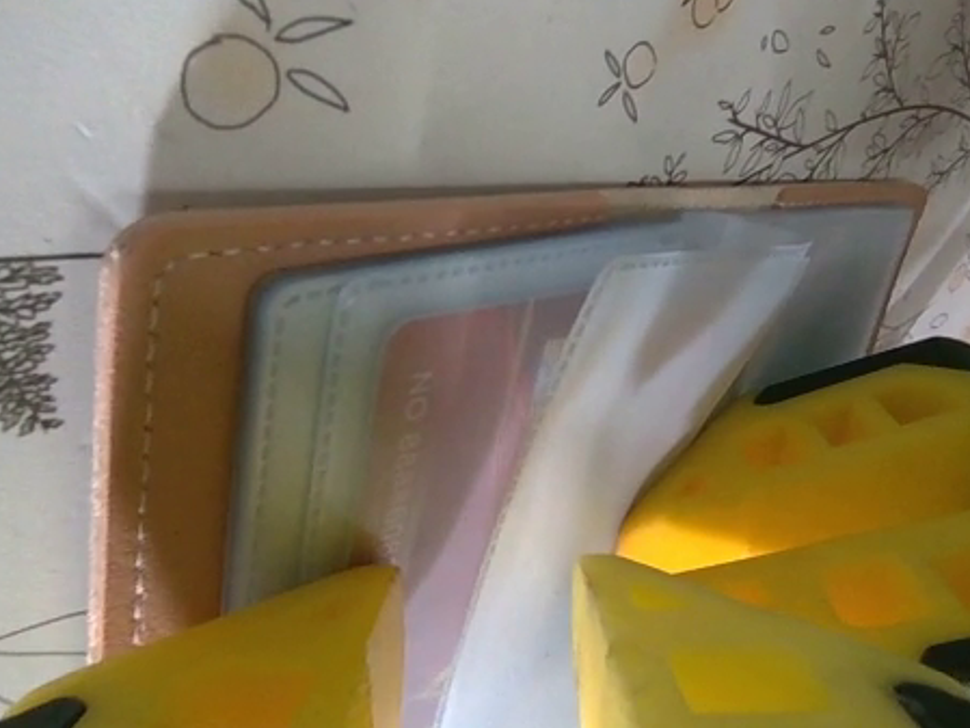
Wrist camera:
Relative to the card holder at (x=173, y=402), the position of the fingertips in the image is lower.
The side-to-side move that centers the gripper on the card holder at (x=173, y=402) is 3cm to the left.
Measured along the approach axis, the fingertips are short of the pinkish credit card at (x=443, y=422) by 1cm.
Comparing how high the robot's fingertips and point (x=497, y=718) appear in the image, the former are higher.
